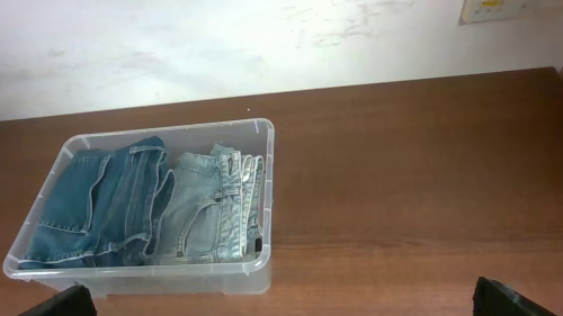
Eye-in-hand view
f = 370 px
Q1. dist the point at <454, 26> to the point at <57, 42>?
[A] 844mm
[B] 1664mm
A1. A

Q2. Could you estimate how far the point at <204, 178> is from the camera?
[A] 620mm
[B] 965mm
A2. A

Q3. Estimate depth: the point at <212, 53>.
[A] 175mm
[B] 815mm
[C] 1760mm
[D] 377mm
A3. B

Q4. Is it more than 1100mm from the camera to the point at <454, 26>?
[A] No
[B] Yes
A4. A

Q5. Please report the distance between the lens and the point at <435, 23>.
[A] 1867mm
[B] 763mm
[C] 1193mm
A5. B

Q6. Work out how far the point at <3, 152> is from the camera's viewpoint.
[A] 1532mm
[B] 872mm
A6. B

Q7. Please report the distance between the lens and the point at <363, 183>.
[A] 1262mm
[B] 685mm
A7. B

